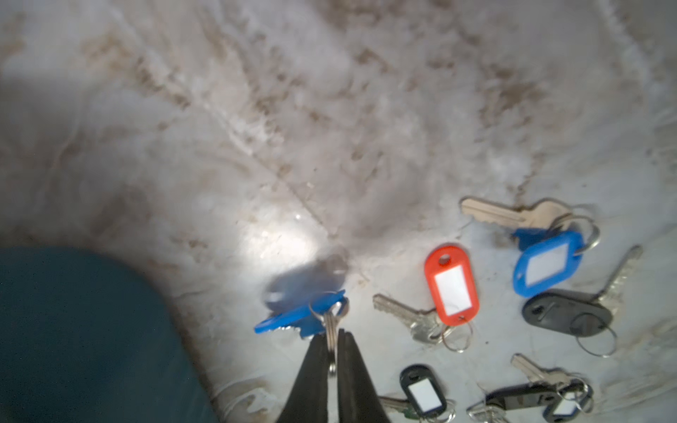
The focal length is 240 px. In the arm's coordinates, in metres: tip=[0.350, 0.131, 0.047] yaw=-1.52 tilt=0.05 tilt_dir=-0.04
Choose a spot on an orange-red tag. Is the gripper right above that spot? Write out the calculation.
Orange-red tag: at (447, 263)
Going straight down, the gripper lands at: (335, 318)
Gap right in the image ≈ 0.056 m
Gap up in the image ≈ 0.015 m
Image right, in the arm's axes = (cos(yaw), sin(yaw)) = (cos(-1.52), sin(-1.52)) = (0.051, -0.999)
Image up, in the arm's axes = (-sin(yaw), cos(yaw)) = (0.999, 0.051)
Move = gap right · image right + gap up · image up = 0.056 · (0.051, -0.999) + 0.015 · (0.999, 0.051) = (0.018, -0.055) m
Goal = tip + move = (0.350, 0.131) + (0.018, -0.055) = (0.368, 0.076) m
Distance to move = √(0.018² + (-0.055)²) = 0.058 m
Lined up (within 0.02 m)? 0.058 ≥ 0.02, so no
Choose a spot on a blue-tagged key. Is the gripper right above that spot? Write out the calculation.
Blue-tagged key: at (297, 318)
Going straight down, the gripper lands at: (335, 318)
Gap right in the image ≈ -0.018 m
Gap up in the image ≈ -0.009 m
Image right, in the arm's axes = (cos(yaw), sin(yaw)) = (cos(-1.52), sin(-1.52)) = (0.051, -0.999)
Image up, in the arm's axes = (-sin(yaw), cos(yaw)) = (0.999, 0.051)
Move = gap right · image right + gap up · image up = -0.018 · (0.051, -0.999) + (-0.009) · (0.999, 0.051) = (-0.010, 0.018) m
Goal = tip + move = (0.350, 0.131) + (-0.010, 0.018) = (0.340, 0.149) m
Distance to move = √((-0.010)² + 0.018²) = 0.021 m
Lined up (within 0.02 m)? 0.021 ≥ 0.02, so no
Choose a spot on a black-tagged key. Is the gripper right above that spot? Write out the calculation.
Black-tagged key: at (525, 395)
Going straight down, the gripper lands at: (335, 318)
Gap right in the image ≈ 0.132 m
Gap up in the image ≈ -0.089 m
Image right, in the arm's axes = (cos(yaw), sin(yaw)) = (cos(-1.52), sin(-1.52)) = (0.051, -0.999)
Image up, in the arm's axes = (-sin(yaw), cos(yaw)) = (0.999, 0.051)
Move = gap right · image right + gap up · image up = 0.132 · (0.051, -0.999) + (-0.089) · (0.999, 0.051) = (-0.082, -0.136) m
Goal = tip + move = (0.350, 0.131) + (-0.082, -0.136) = (0.268, -0.005) m
Distance to move = √((-0.082)² + (-0.136)²) = 0.159 m
Lined up (within 0.02 m)? 0.159 ≥ 0.02, so no
